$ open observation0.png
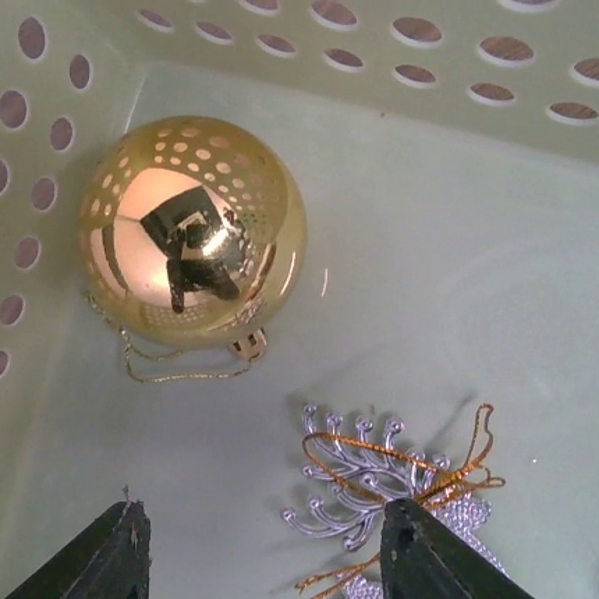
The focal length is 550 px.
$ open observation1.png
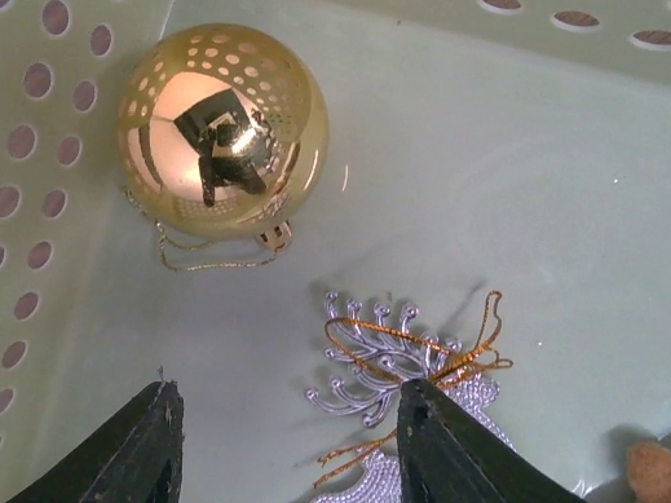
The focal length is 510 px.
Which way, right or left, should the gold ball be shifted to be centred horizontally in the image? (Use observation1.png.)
right
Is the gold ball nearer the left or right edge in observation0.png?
left
